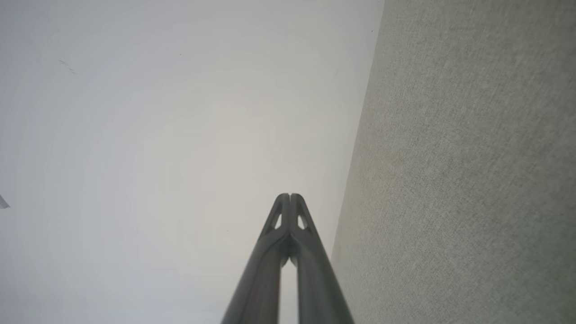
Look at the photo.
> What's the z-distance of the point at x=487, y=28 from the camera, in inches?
about 5.2 in
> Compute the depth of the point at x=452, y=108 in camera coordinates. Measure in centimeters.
about 16.2 cm
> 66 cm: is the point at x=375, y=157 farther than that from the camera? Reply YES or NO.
NO
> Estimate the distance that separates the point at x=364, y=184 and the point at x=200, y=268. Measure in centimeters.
about 60.9 cm
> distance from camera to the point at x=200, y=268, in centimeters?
about 69.7 cm
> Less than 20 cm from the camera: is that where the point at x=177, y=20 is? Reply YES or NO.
NO
